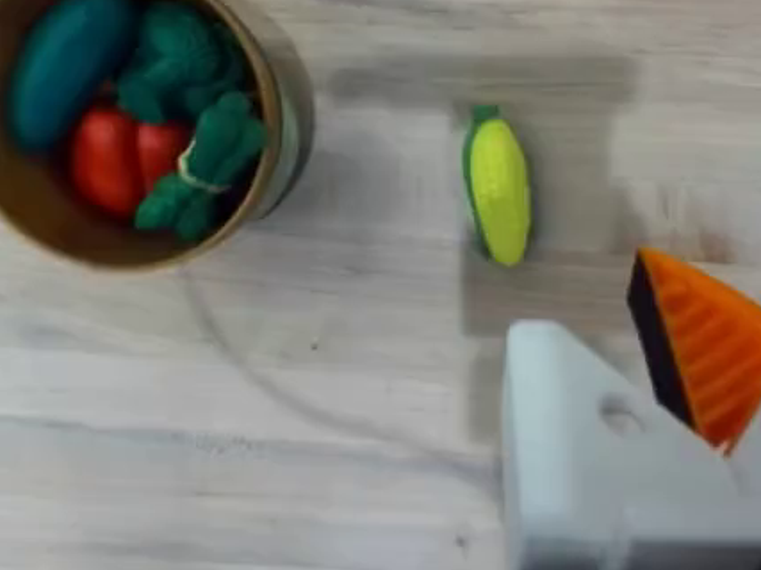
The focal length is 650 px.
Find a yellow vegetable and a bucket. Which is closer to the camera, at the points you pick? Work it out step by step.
Yellow vegetable: at (499, 187), depth ≈ 35.9 cm
Bucket: at (275, 118), depth ≈ 30.2 cm
Compare the depths: 30.2 < 35.9
Closer: bucket
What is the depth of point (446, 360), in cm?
40.5
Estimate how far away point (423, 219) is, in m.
0.399
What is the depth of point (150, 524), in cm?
40.8
